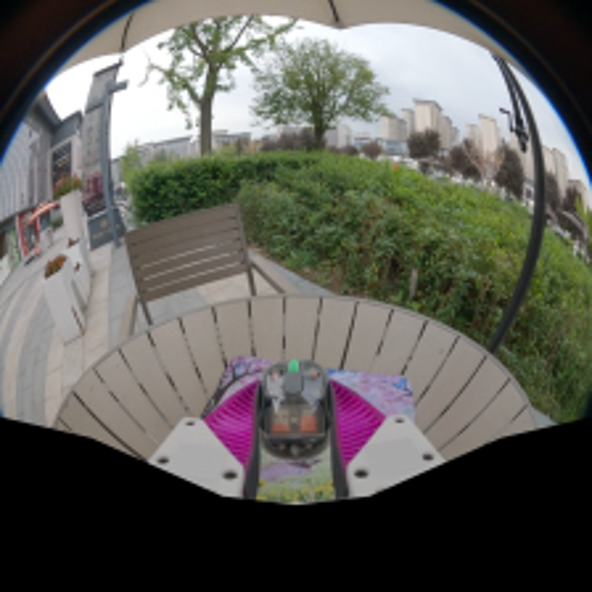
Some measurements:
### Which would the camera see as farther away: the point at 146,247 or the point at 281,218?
point at 281,218

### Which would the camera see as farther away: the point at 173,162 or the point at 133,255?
point at 173,162

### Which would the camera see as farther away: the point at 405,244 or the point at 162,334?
point at 405,244

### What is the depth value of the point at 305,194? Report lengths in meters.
2.39

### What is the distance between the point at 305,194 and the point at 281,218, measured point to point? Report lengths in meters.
0.44

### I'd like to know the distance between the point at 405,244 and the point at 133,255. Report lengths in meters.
1.68

